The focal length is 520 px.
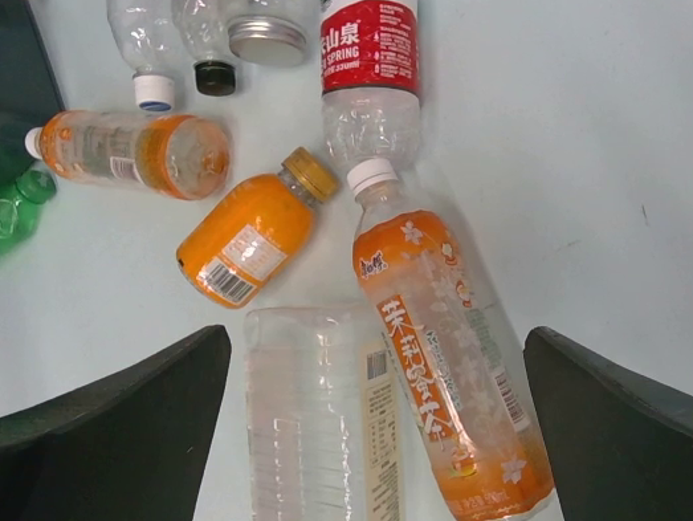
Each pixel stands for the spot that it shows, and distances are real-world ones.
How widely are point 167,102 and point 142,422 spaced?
38.3 centimetres

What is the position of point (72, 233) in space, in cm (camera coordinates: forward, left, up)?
(53.8, 27.6, 2.6)

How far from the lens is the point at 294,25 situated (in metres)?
0.36

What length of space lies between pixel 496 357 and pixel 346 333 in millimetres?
85

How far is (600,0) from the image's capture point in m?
0.29

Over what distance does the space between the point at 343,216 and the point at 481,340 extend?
0.472ft

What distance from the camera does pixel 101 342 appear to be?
513 mm

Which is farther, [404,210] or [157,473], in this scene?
[404,210]

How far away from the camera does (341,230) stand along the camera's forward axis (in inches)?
14.82

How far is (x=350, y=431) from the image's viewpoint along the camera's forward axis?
0.29 m

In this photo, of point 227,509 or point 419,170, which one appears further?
point 227,509

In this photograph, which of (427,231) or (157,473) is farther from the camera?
(427,231)

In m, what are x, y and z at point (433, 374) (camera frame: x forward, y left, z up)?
(0.274, -0.047, -0.061)

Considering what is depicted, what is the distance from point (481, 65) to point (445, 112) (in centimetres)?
3.6

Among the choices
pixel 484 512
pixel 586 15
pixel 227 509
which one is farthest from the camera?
pixel 227 509

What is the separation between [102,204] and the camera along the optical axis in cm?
51.5

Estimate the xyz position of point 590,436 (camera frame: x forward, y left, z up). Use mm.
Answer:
(100, -49, -36)

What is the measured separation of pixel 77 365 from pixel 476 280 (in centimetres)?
41.9

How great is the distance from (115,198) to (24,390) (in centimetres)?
25.2

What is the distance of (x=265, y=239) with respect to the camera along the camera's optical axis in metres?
0.34

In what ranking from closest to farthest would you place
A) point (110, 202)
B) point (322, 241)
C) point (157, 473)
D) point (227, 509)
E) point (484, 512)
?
point (157, 473)
point (484, 512)
point (322, 241)
point (227, 509)
point (110, 202)

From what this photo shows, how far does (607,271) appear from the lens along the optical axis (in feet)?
0.94

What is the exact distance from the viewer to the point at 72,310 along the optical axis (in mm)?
537
